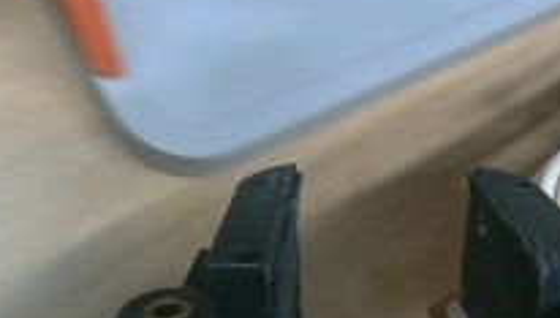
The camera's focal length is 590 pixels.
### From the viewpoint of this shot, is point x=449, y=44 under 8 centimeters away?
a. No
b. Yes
a

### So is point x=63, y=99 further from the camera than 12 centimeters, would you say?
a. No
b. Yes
b

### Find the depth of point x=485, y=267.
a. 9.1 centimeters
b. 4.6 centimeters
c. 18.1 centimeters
a

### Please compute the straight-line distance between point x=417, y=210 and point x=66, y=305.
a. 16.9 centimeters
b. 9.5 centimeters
b

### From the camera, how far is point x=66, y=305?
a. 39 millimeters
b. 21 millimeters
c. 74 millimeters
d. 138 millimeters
d

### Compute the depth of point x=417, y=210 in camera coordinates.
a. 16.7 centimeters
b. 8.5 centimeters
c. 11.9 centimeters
a

